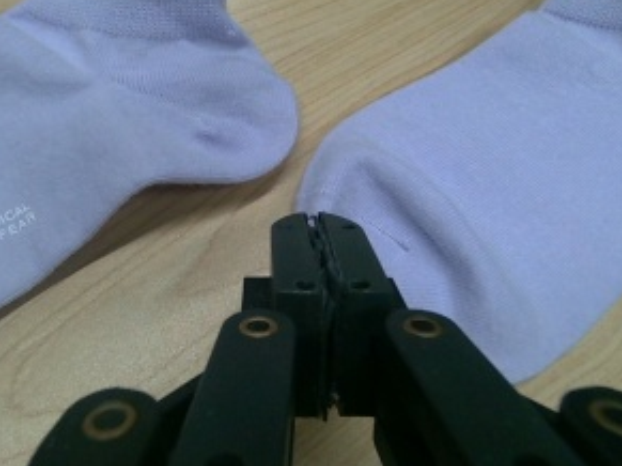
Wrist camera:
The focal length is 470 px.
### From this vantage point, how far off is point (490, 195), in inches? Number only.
5.0

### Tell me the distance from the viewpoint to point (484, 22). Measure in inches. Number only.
6.9

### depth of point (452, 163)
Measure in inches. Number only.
5.1

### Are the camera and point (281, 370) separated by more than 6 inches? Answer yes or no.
No

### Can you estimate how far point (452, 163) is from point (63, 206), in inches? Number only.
4.0

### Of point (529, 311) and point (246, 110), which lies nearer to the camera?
point (529, 311)

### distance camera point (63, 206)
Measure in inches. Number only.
4.2

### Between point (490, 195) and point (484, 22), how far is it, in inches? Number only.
3.4

